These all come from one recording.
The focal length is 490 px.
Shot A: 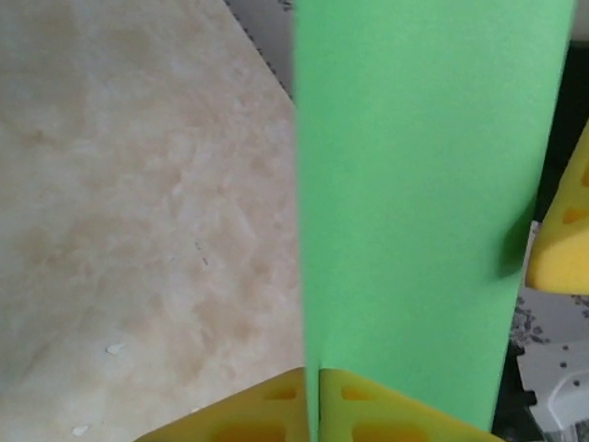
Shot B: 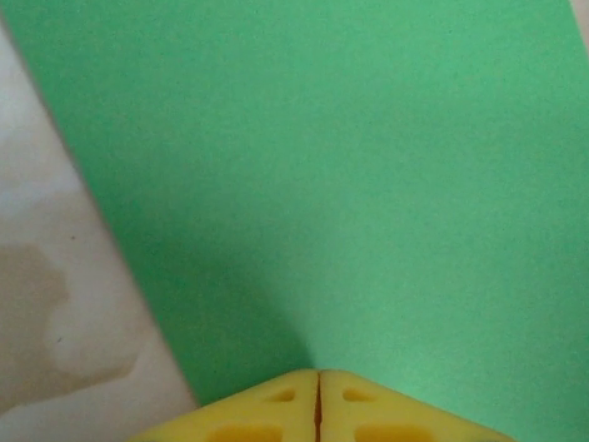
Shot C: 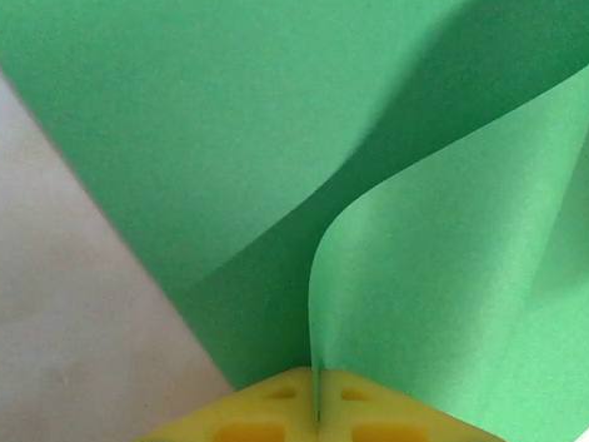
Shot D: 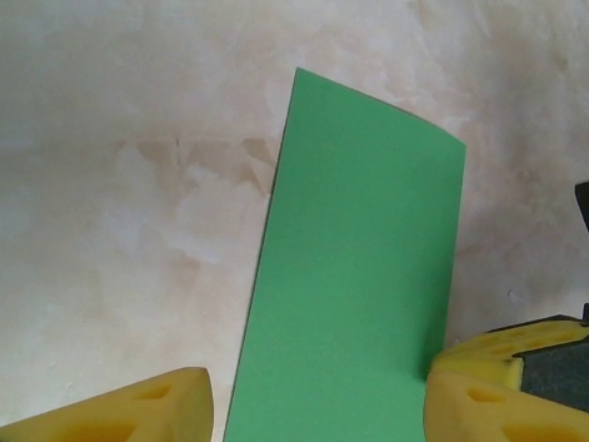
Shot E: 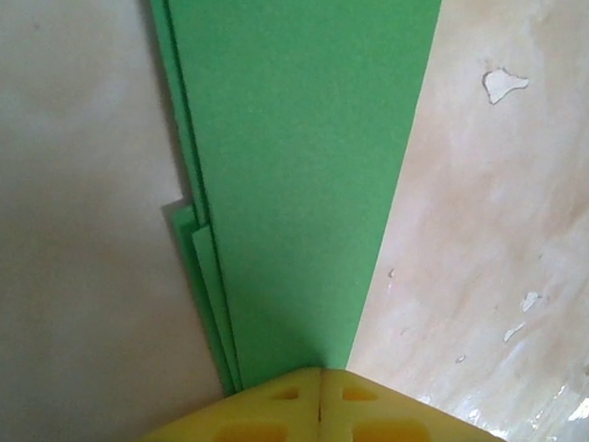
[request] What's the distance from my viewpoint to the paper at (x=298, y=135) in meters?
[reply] 0.069 meters
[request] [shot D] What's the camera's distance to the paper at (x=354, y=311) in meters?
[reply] 0.201 meters
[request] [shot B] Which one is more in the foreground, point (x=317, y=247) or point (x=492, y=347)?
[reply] point (x=317, y=247)
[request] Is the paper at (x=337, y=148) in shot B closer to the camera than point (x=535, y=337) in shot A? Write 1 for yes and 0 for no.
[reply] 1
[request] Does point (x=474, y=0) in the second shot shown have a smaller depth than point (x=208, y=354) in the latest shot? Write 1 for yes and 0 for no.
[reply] 0
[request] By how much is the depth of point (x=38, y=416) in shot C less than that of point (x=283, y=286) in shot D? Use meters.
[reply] 0.103 meters
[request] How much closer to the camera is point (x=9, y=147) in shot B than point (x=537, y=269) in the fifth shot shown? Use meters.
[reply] 0.071 meters
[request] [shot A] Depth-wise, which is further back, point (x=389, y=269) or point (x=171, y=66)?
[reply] point (x=171, y=66)
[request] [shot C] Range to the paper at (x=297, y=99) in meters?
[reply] 0.081 meters
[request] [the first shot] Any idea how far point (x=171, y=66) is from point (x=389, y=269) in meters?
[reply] 0.431 meters
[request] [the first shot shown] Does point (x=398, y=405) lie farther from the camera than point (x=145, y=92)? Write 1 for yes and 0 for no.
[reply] 0
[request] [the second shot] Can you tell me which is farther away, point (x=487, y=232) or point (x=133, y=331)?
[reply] point (x=487, y=232)
